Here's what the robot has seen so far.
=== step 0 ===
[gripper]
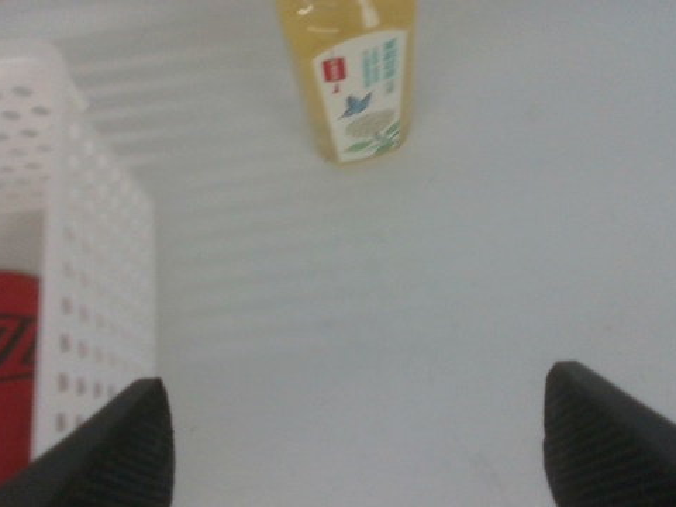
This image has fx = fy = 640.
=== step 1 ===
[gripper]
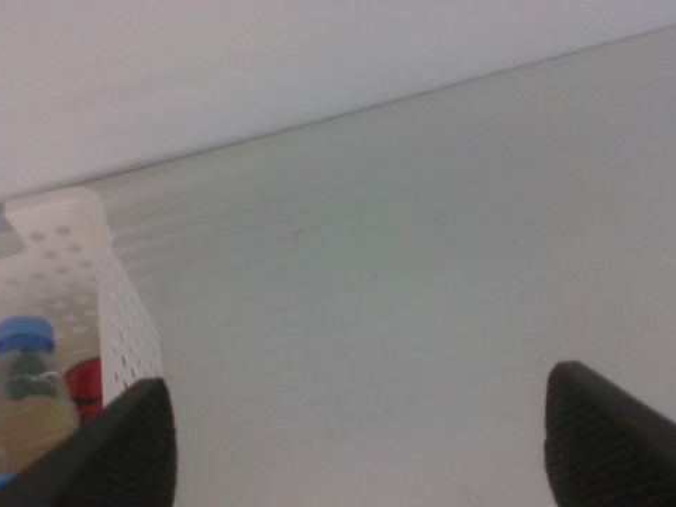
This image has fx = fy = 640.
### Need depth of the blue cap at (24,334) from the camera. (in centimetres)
~40.6 centimetres

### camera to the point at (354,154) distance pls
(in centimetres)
~56.8 centimetres

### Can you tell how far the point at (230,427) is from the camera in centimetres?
~43.8 centimetres

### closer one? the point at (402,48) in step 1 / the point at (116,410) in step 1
the point at (116,410) in step 1

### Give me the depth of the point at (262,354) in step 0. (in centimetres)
~36.7 centimetres

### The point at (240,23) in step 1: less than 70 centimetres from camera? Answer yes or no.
yes

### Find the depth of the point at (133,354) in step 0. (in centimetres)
~33.0 centimetres

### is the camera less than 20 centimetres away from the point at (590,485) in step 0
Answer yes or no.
yes

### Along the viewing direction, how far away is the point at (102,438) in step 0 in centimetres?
~9.2 centimetres

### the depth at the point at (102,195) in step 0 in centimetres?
~29.7 centimetres

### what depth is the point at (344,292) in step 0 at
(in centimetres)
~37.2 centimetres

